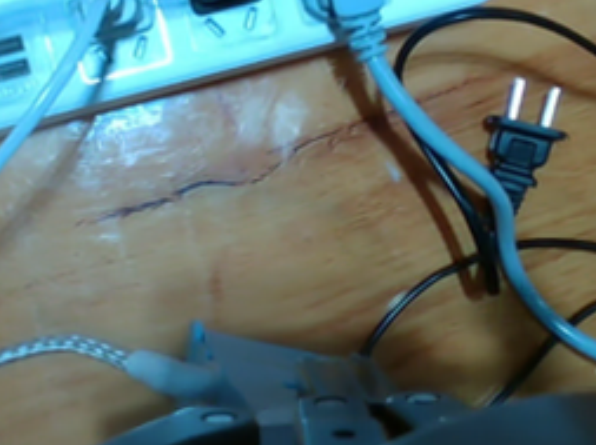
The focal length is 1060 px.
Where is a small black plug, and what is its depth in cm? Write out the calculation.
Location: (521, 142)
Opposite edges: (488, 120), (548, 156)
Size in pixels = sqrt((548 - 488)^2 + (156 - 120)^2) = 70 px
True size ≈ 2.6 cm
Distance = focal length * true size / size in pixels = 1060 * 2.6 / 70 = 39.4 cm
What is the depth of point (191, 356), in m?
0.406
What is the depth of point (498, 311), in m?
0.419
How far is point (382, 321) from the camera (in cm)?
41.7
